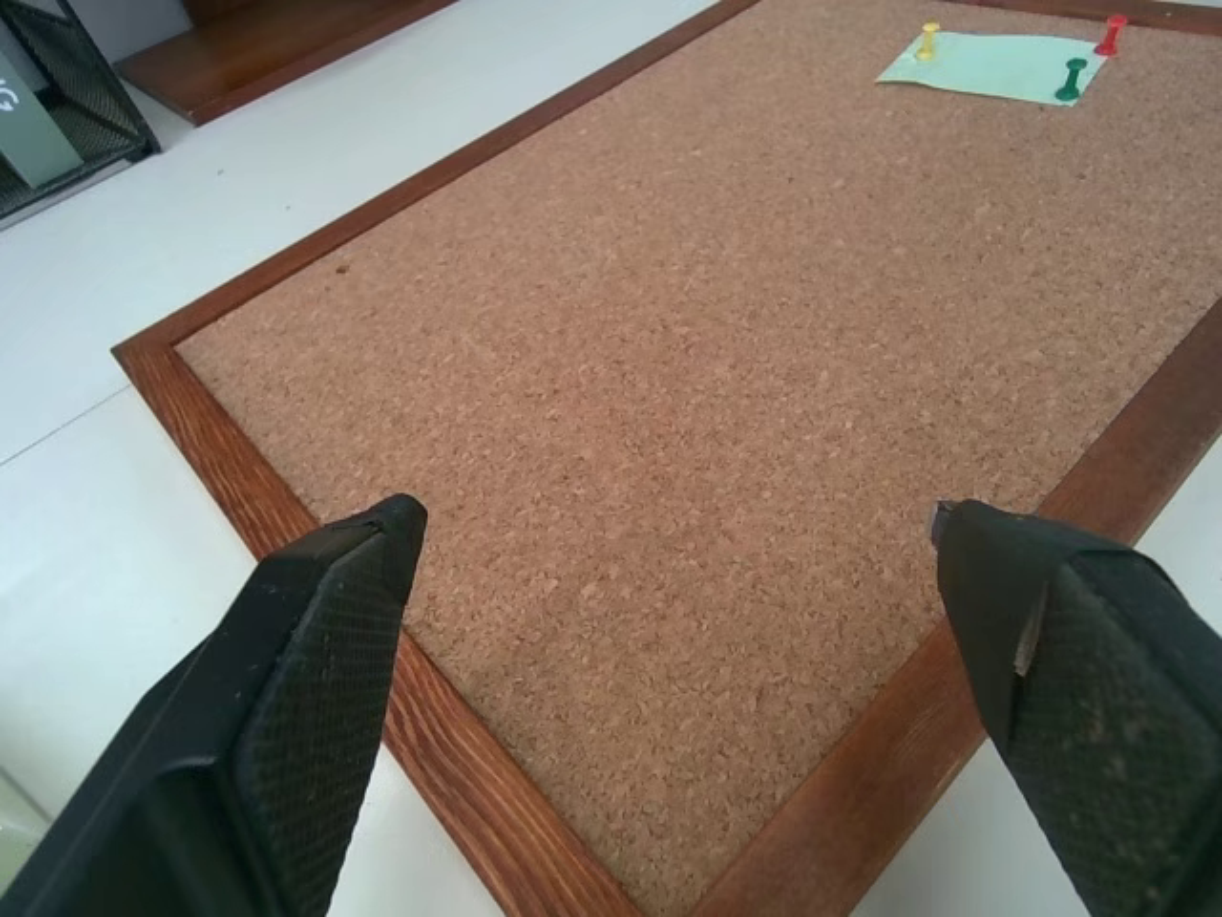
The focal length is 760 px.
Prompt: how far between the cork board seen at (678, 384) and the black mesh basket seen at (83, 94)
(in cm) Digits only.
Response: 48.6

